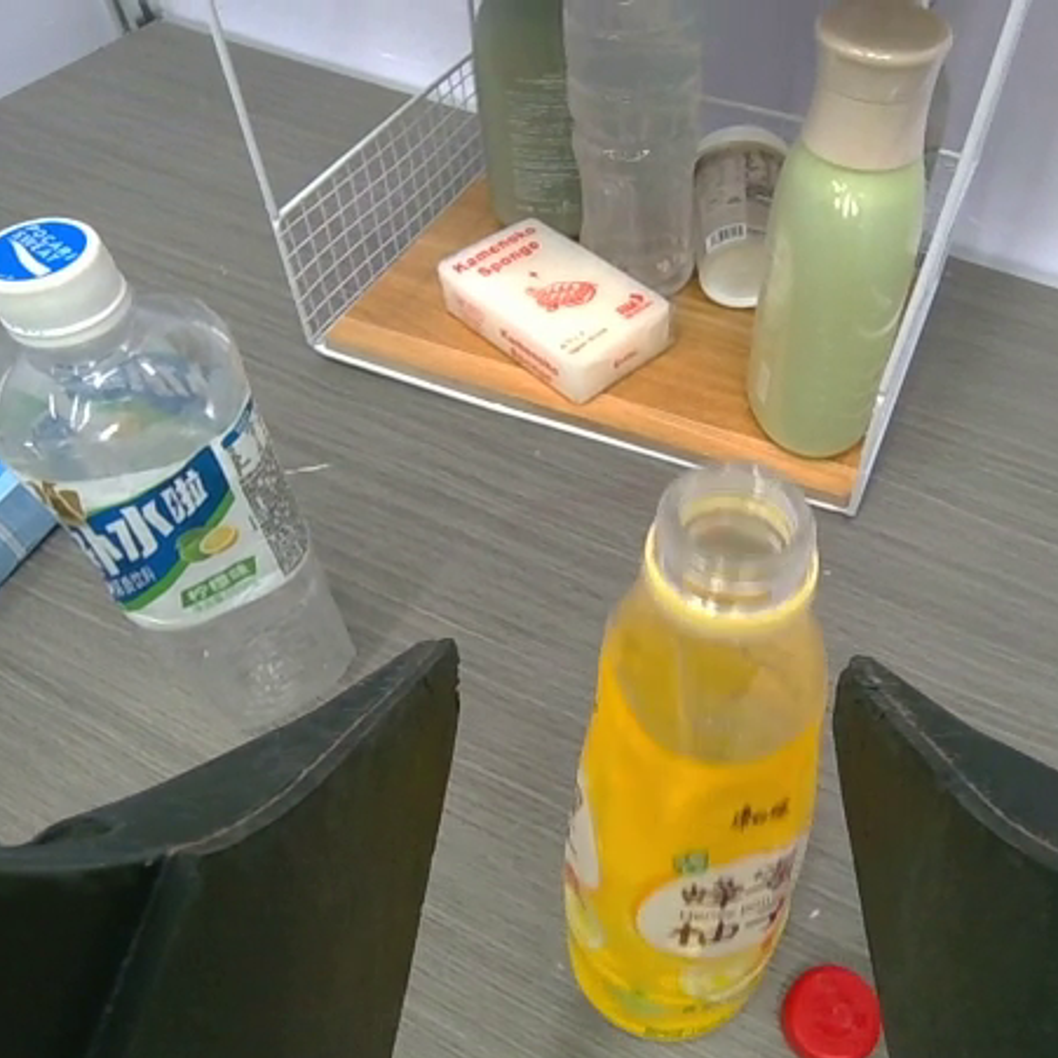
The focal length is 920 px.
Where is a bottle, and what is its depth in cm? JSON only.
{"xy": [109, 392], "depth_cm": 24.0}
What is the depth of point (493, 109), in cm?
48.5
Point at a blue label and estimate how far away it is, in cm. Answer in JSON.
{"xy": [31, 252], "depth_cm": 22.5}
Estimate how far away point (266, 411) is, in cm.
47.0
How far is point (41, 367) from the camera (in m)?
0.233
